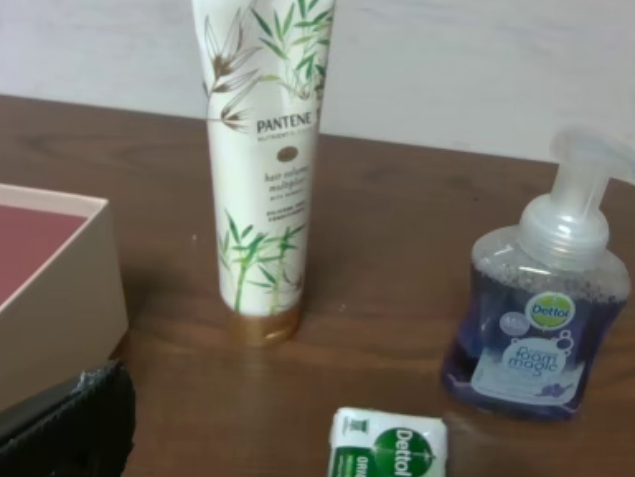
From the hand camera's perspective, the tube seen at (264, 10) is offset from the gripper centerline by 5.5 centimeters up.
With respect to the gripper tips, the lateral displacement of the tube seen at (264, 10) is 5.6 centimeters to the left.
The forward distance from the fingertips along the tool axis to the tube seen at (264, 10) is 18.6 centimeters.
